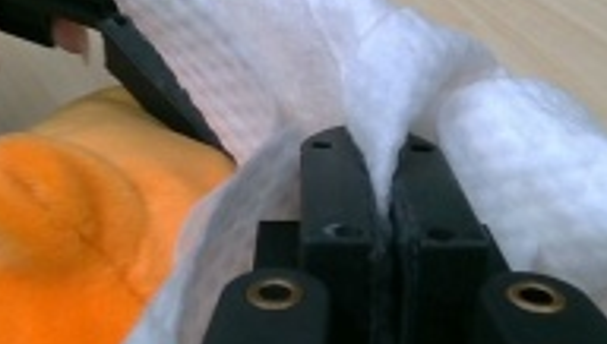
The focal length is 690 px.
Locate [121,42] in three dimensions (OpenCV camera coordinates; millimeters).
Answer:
(-36, -26, 133)

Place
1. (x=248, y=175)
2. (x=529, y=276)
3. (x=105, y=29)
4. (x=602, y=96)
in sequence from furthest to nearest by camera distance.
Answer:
(x=602, y=96), (x=105, y=29), (x=248, y=175), (x=529, y=276)

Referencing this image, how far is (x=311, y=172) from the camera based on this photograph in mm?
92

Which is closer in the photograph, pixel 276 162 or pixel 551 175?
pixel 551 175

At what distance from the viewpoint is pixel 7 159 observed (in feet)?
0.42

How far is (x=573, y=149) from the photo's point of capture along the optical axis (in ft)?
0.32

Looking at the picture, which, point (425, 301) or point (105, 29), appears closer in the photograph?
point (425, 301)

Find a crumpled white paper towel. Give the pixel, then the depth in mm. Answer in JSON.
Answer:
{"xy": [510, 146], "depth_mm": 102}

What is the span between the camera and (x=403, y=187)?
8.8cm

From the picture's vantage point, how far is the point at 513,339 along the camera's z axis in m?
0.06

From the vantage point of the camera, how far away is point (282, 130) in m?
0.12

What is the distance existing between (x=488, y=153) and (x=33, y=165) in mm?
80

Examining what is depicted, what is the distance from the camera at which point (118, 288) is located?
0.368 feet

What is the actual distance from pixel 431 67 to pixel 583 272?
0.04m

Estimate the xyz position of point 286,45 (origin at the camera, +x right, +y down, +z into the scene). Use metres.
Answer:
(-0.003, -0.023, 0.122)

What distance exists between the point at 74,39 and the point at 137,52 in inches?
1.32

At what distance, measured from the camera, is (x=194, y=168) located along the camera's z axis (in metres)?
0.13
